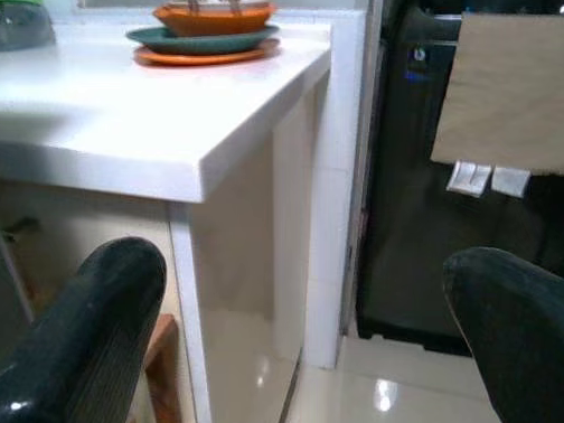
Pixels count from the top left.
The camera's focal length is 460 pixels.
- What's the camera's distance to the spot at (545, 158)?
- About 89.7cm from the camera.
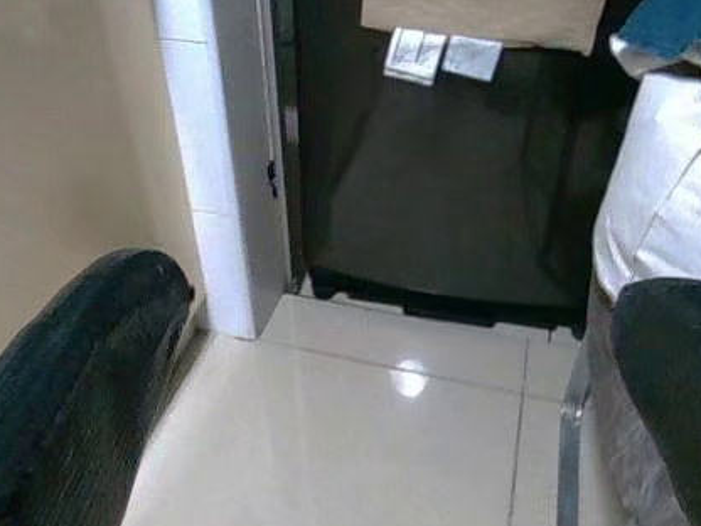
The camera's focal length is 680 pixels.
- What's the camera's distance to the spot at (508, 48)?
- About 86.8cm from the camera.
